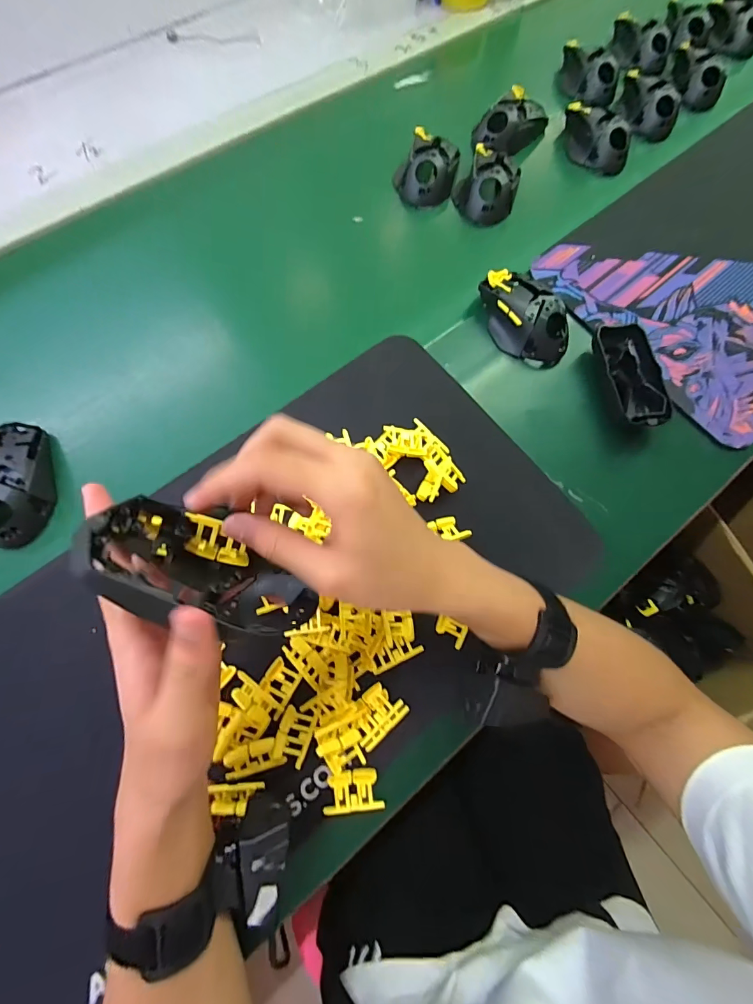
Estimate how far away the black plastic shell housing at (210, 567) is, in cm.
21.9
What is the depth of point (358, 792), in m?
0.290
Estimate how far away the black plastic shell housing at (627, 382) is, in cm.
39.4
